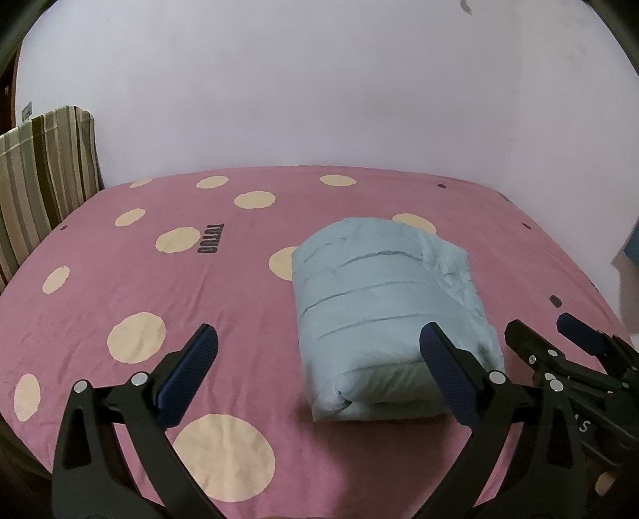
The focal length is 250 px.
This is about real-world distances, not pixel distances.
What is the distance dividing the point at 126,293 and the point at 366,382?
1.338ft

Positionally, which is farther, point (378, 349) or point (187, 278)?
point (187, 278)

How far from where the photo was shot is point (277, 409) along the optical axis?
223 mm

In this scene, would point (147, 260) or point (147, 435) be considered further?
point (147, 260)

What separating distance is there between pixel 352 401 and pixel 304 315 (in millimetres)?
117

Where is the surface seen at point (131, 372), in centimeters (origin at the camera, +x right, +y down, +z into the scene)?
(-24.1, 14.8, 22.3)

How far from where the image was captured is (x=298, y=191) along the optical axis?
660mm

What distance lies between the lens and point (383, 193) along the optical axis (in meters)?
0.68

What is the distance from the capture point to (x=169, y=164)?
2.606ft

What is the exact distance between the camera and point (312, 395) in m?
0.20

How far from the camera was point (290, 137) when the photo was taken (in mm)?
786

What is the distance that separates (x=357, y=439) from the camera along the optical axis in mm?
197

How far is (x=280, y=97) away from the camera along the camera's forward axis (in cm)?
69.4

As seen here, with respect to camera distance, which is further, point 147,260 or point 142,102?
point 142,102

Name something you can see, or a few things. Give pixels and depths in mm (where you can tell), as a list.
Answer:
- striped cushion (43,175)
- pale blue quilted jacket (383,303): 233 mm

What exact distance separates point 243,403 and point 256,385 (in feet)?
0.09

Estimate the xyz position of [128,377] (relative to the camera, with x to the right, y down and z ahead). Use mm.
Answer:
(-244, 154, 215)

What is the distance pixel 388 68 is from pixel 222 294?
850 millimetres
